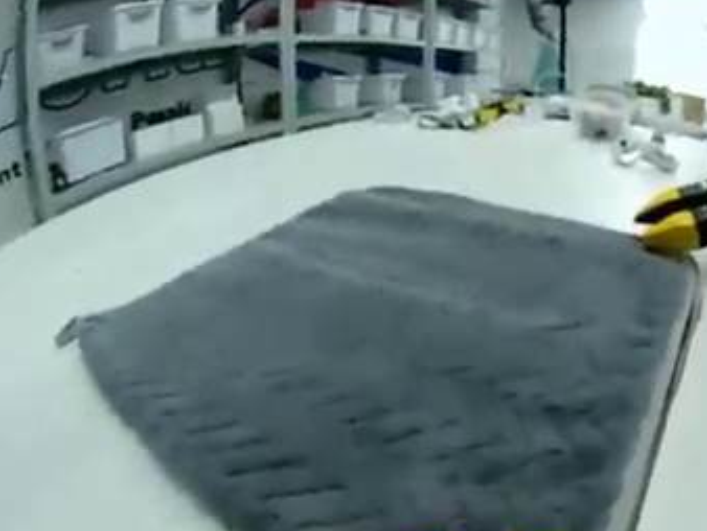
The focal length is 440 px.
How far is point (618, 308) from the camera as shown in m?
0.224

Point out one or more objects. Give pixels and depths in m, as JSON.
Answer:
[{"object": "grey towel", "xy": [404, 350], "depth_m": 0.212}]

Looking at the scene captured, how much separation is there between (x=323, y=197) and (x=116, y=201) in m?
0.539

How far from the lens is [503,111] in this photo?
128.0 centimetres

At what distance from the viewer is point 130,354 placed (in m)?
0.246

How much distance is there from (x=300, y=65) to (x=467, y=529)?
384.3cm

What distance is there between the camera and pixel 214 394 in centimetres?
19.9

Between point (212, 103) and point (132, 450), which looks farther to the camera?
point (212, 103)

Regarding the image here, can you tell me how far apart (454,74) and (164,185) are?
440.8cm

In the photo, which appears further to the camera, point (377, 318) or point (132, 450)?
point (377, 318)

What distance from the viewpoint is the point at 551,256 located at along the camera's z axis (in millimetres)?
293

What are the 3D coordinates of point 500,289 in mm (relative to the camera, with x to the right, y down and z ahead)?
(88, 14, 257)

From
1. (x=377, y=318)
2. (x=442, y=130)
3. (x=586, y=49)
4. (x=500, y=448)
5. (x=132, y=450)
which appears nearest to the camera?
(x=500, y=448)

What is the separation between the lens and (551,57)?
75.11 inches

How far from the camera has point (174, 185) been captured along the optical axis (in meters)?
0.835

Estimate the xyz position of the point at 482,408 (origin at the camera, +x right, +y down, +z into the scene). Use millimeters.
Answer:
(51, 58, 168)

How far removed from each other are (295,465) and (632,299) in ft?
0.705

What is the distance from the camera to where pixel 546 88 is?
6.125 feet
